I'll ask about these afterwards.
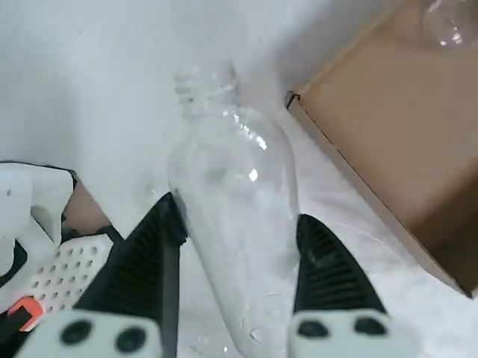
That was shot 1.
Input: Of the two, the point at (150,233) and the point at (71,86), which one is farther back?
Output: The point at (71,86) is more distant.
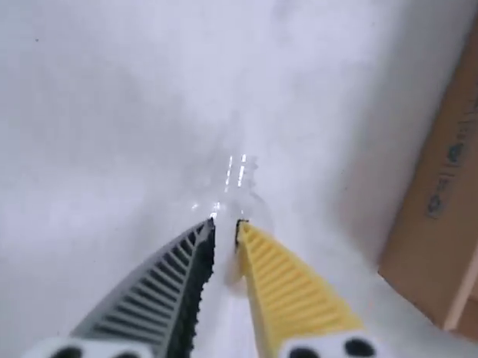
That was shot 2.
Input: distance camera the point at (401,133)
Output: I'd estimate 6.4in.
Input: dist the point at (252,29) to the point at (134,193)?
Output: Somewhere around 3.6in.
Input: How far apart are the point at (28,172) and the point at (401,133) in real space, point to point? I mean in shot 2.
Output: It comes to 6.7in.
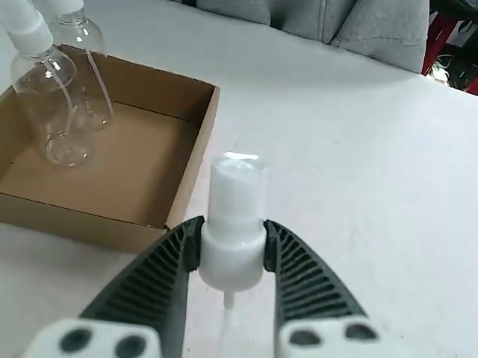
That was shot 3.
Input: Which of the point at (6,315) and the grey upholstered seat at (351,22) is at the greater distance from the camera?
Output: It's the grey upholstered seat at (351,22).
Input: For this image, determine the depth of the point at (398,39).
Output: Looks like 16.4in.
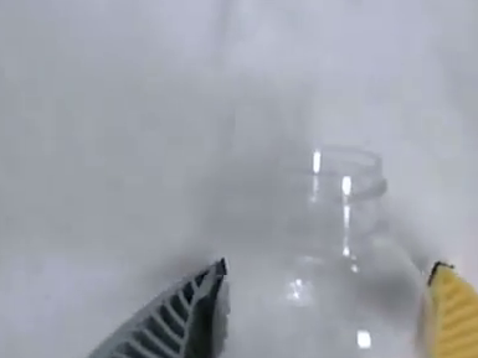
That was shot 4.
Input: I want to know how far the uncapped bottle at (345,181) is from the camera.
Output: I'd say 4.7in.
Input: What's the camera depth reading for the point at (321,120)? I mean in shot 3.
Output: Somewhere near 15.4in.
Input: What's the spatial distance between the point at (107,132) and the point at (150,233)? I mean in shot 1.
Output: Approximately 6.5in.
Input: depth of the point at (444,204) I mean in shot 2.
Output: Close to 5.5in.
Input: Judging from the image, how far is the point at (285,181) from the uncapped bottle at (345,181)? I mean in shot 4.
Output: Best guess: 0.5in.
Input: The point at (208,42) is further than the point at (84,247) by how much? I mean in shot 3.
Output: 7.1in behind.
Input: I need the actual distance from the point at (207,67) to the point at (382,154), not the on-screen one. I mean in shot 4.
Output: It's about 1.6in.
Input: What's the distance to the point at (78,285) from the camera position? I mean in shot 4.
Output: I'd estimate 5.1in.
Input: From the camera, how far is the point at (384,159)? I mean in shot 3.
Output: Around 14.7in.
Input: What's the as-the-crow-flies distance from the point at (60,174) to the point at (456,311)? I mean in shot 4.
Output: Somewhere around 3.4in.
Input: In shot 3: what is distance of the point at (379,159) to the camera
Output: Roughly 14.6in from the viewpoint.
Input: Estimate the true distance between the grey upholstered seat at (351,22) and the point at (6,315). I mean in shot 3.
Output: Close to 17.8in.
